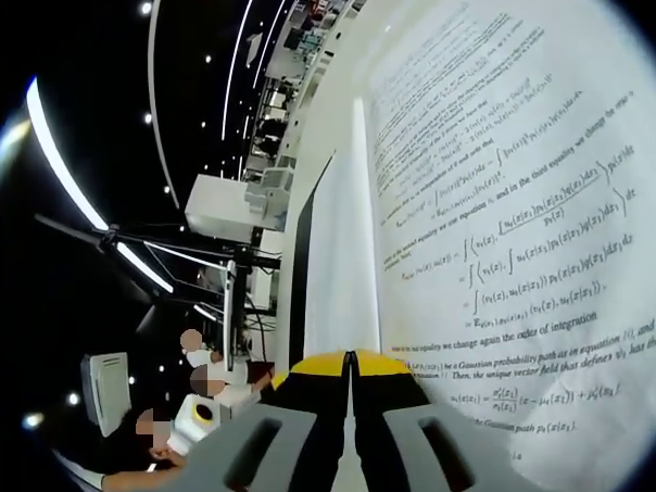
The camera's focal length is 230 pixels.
Measured in 3D, the distance from the surface at (x=230, y=204) to the surface at (x=223, y=124) is 2.25 meters.
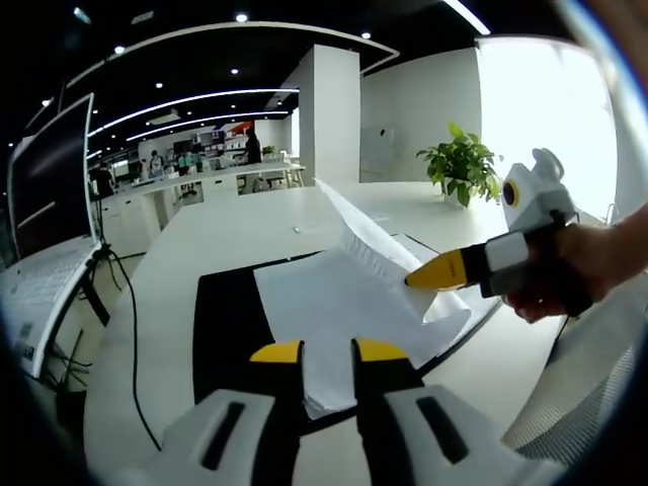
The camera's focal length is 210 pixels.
Measured in 3D, the distance from the surface at (x=220, y=94) to the surface at (x=302, y=279) is 5.33 meters.
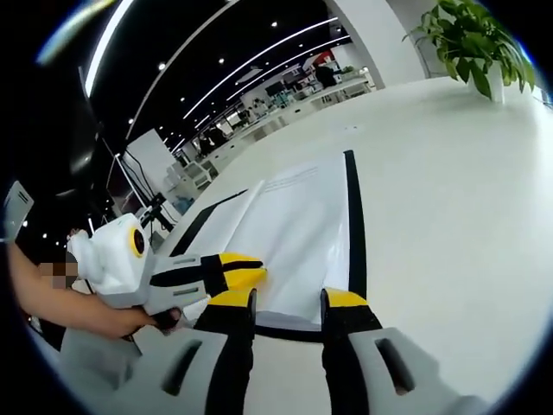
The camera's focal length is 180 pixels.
Measured in 3D, the distance from the surface at (x=154, y=211) to the surface at (x=188, y=352) is 0.71 meters.
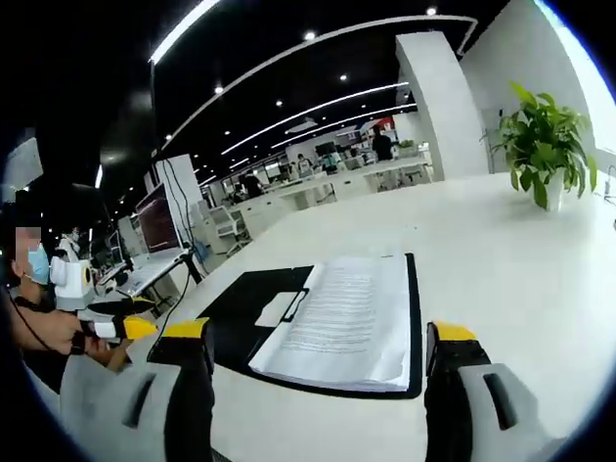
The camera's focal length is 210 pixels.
Measured in 3D, the distance from the surface at (x=427, y=268) to the surface at (x=334, y=398) is 0.26 meters.
